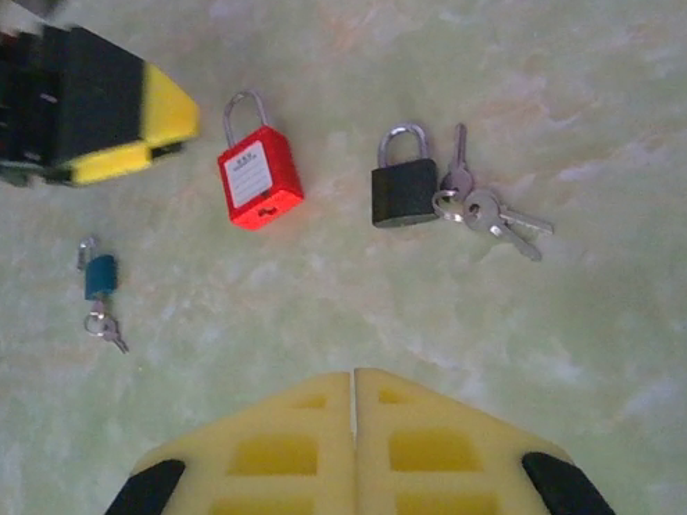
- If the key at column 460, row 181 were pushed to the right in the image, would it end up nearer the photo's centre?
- No
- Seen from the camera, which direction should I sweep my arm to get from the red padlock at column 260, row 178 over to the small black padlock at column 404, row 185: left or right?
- Right
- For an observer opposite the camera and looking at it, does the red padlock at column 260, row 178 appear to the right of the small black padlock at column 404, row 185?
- Yes
